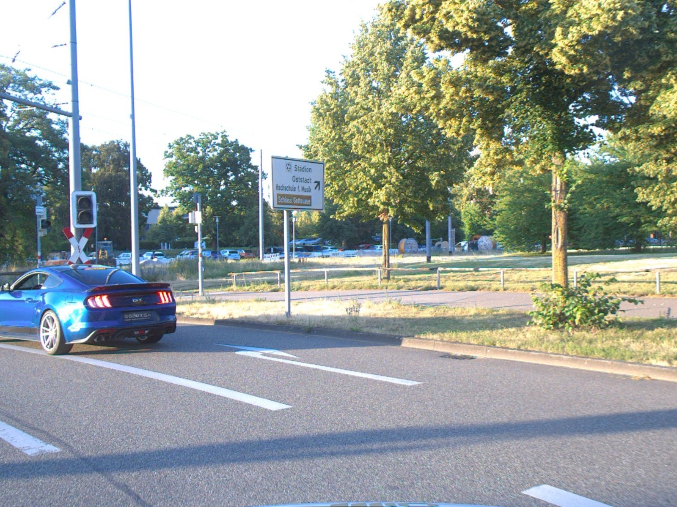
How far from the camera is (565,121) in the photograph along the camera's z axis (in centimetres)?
1187

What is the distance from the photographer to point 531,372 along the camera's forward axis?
8563mm

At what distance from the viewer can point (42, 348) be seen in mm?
11552

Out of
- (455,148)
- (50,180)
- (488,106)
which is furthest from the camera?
(50,180)

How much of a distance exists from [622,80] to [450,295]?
8790mm

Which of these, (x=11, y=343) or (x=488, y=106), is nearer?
(x=11, y=343)

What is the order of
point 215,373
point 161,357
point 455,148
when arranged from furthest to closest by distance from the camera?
point 455,148
point 161,357
point 215,373

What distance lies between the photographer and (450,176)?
80.2ft

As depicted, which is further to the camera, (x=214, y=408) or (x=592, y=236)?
(x=592, y=236)

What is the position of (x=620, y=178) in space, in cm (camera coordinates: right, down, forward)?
(1997, -507, 4803)

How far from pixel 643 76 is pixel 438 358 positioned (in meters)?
5.85

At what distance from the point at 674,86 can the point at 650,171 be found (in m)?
7.40

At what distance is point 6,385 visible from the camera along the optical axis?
27.0 ft

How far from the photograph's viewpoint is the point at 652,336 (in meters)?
10.7

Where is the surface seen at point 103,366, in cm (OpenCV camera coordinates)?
(-324, 149, 949)

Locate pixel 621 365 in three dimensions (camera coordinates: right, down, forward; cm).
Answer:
(360, 136, 862)

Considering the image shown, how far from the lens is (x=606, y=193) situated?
48387 millimetres

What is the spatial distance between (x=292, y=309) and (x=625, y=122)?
8402 millimetres

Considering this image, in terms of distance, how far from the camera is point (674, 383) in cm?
769

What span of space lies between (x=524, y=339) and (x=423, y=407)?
13.5ft

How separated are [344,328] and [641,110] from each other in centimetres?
677

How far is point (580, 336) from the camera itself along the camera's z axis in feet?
35.7

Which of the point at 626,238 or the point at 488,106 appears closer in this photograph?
the point at 488,106
